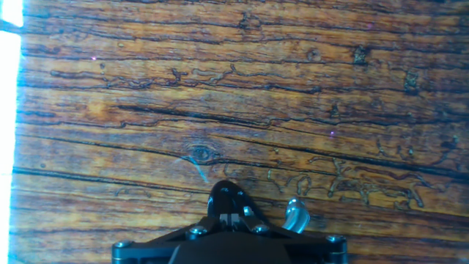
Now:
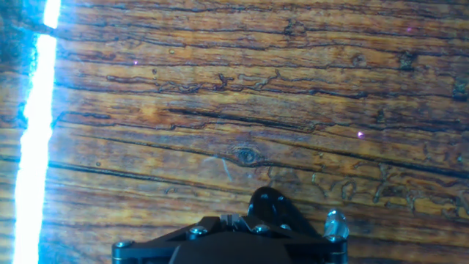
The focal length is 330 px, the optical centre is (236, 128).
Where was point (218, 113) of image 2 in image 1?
[172, 109]
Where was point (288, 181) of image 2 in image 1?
[244, 178]
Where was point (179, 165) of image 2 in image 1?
[131, 165]
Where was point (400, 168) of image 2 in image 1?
[354, 162]
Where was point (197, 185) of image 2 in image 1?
[150, 186]
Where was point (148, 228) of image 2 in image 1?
[98, 232]
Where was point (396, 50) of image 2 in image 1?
[350, 44]
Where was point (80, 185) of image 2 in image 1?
[23, 189]
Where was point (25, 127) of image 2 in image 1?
out of view
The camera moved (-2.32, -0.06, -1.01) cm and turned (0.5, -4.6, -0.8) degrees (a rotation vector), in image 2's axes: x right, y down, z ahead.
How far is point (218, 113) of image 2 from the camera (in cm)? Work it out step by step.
Match in image 1: (172, 109)
Lens distortion: small
Without the rotation = (172, 109) rotated by (-0.5, 4.6, 0.8) degrees = (199, 111)
Parallax in x = 199 − 218 = -19 px
Pixels from centre = 199 − 236 = -37 px
Depth = (focal length × move right − pixels from centre × move ahead) / parallax = (330 × (-2.32) − (-37) × (-1.01)) / (-19) = (-765.6 − 37.37) / (-19) = -802.97 / (-19) = 42.3 cm
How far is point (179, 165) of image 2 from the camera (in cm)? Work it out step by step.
Match in image 1: (131, 165)
Lens distortion: small
Without the rotation = (131, 165) rotated by (-0.5, 4.6, 0.8) degrees = (159, 166)
Parallax in x = 159 − 179 = -20 px
Pixels from centre = 159 − 236 = -77 px
Depth = (focal length × move right − pixels from centre × move ahead) / parallax = (330 × (-2.32) − (-77) × (-1.01)) / (-20) = (-765.6 − 77.77) / (-20) = -843.37 / (-20) = 42.2 cm
